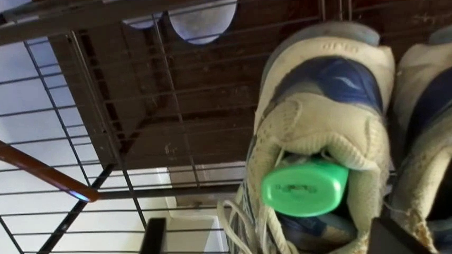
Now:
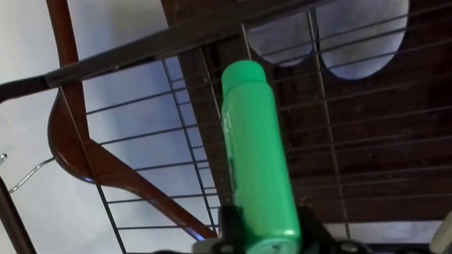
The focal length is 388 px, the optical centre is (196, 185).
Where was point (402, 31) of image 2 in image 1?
[234, 4]
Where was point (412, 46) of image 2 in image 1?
[243, 16]
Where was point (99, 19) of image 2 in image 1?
out of view
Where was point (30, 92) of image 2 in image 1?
out of view
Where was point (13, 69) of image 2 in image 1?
out of view
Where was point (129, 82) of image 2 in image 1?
out of view
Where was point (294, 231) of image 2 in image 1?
moved
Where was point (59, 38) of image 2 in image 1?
out of view
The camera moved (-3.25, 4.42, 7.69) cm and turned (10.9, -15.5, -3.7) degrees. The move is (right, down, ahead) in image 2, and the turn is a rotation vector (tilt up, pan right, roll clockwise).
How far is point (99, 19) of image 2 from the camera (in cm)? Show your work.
In image 1: out of view, so can't triangulate
Depth ≈ 79.2 cm
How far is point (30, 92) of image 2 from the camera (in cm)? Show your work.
In image 1: out of view, so can't triangulate
Depth ≈ 34.8 cm
